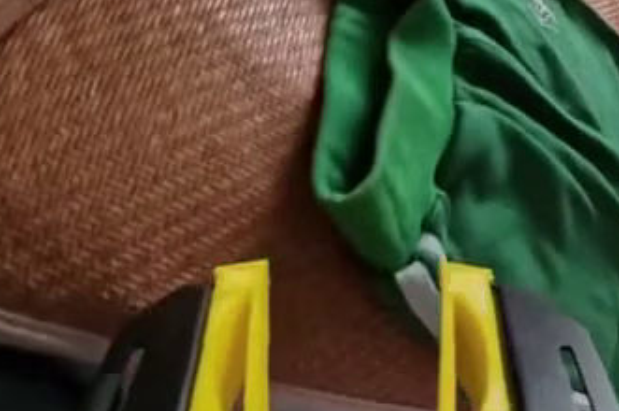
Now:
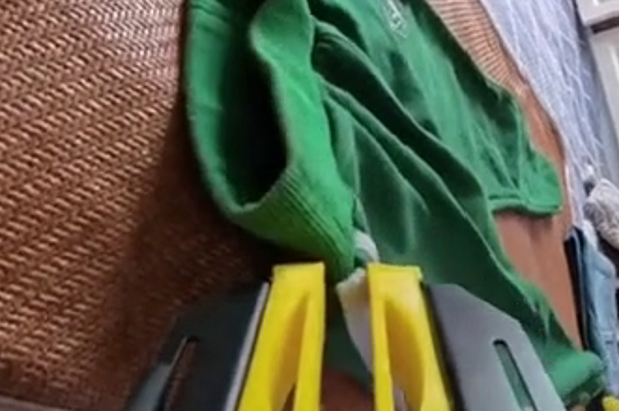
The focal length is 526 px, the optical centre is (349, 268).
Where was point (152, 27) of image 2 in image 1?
[302, 48]
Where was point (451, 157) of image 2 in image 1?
[608, 150]
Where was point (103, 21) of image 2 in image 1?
[259, 48]
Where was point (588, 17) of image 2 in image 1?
out of view
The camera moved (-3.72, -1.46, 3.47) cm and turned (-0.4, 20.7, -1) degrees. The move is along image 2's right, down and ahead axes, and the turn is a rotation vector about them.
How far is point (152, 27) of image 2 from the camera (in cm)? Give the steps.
Same point in image 1: (302, 48)
Lens distortion: too large to triangulate
Depth: about 32.9 cm
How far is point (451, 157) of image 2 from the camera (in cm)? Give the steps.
Same point in image 1: (608, 150)
Lens distortion: too large to triangulate
Depth: about 62.2 cm
